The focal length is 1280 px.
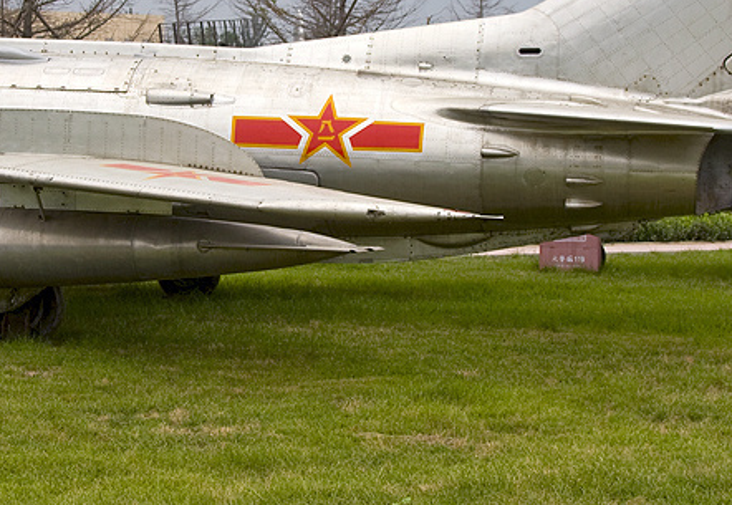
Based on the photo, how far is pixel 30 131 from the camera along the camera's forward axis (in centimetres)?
1029

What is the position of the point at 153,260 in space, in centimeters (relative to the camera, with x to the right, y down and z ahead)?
(-160, 6, 959)

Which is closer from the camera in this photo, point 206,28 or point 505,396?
point 505,396

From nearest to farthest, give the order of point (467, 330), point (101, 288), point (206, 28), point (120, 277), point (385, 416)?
point (385, 416) < point (120, 277) < point (467, 330) < point (101, 288) < point (206, 28)

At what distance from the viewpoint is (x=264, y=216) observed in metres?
9.81

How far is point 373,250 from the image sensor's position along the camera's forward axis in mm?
10076

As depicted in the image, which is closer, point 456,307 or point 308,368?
point 308,368

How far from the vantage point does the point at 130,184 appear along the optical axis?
29.7 ft

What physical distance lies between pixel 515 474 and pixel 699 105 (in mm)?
5625

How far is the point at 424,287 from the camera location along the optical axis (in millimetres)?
14782

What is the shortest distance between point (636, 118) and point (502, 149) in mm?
1130

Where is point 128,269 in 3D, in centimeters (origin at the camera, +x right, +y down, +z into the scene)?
(-180, 13, 964)

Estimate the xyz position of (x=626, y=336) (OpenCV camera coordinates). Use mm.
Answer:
(2228, 712, 11475)

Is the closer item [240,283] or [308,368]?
[308,368]

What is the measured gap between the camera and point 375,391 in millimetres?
8797

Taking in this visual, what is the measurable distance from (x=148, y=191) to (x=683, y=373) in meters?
4.13

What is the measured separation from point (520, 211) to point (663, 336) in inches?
66.9

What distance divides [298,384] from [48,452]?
8.32 feet

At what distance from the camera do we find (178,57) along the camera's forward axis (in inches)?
463

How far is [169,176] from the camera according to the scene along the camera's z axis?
9432mm

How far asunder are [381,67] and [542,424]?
4.67 metres

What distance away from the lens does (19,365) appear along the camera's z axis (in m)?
9.44

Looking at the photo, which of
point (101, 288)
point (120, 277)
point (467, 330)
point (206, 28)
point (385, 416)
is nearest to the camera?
point (385, 416)
